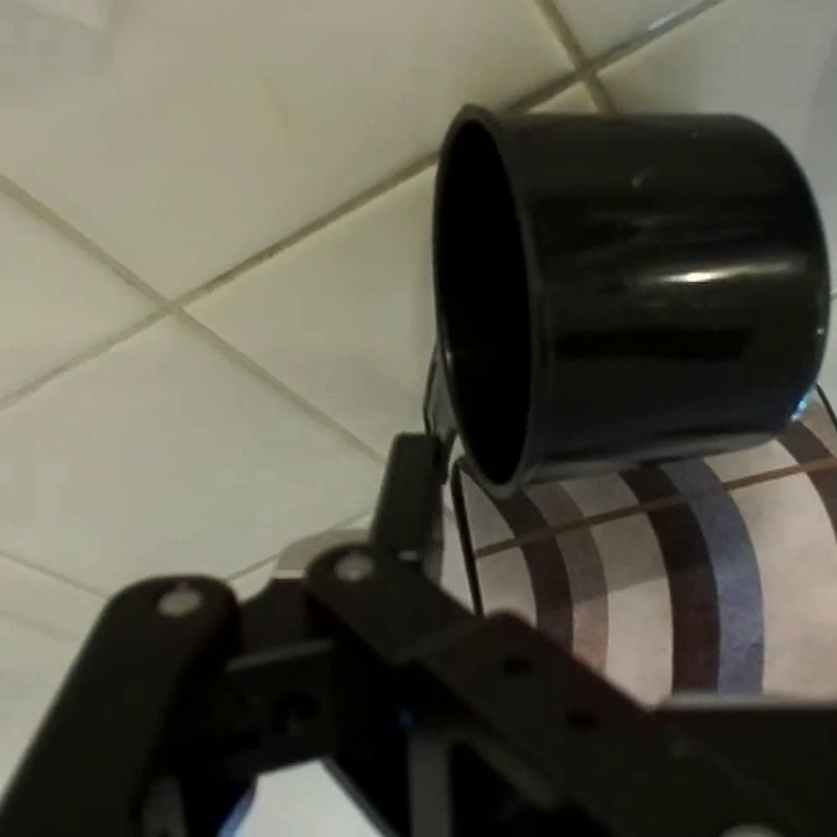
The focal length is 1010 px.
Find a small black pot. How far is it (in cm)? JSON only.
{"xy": [650, 287], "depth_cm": 17.3}
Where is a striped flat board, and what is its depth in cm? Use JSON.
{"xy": [705, 563], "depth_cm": 27.4}
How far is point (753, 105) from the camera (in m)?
0.23
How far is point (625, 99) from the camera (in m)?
0.22
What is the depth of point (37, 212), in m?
0.22
